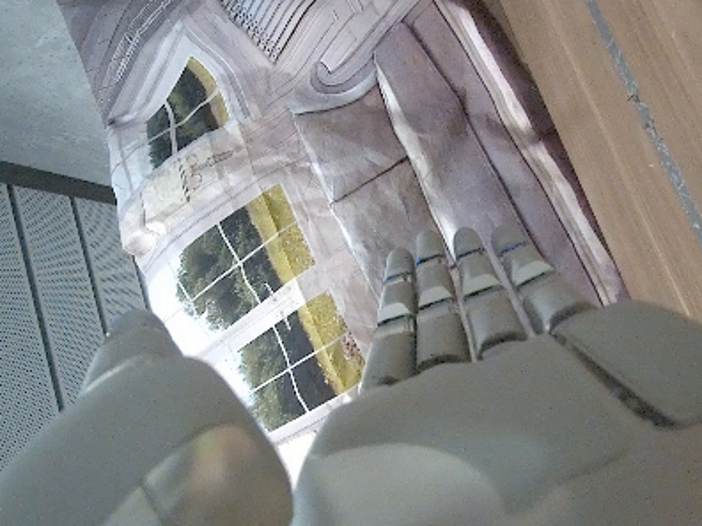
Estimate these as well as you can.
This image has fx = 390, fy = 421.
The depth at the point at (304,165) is 69.7 centimetres.
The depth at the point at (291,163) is 70.4 centimetres.
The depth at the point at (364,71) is 69.8 centimetres.
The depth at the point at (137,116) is 91.5 centimetres.
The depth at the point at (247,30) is 76.8 centimetres.
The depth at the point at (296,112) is 74.5 centimetres.
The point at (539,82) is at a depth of 55.0 centimetres.
